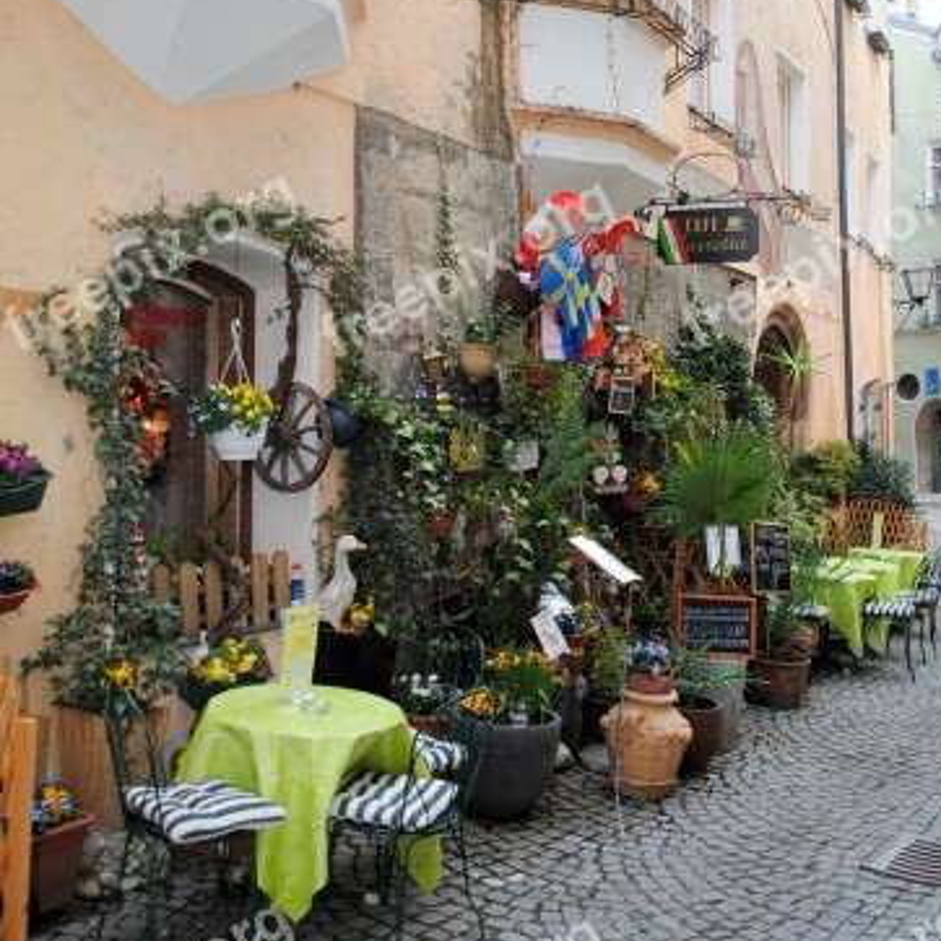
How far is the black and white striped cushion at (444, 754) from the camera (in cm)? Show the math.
Opposite edges: (417, 753), (467, 753)
Actual size ~ 21.0 cm
Size in pixels = 467 - 417 = 50 px
Focal length ~ 1170 px
Depth = focal length * actual size / size in pixels = 1170 * 21.0 / 50 = 491.4 cm
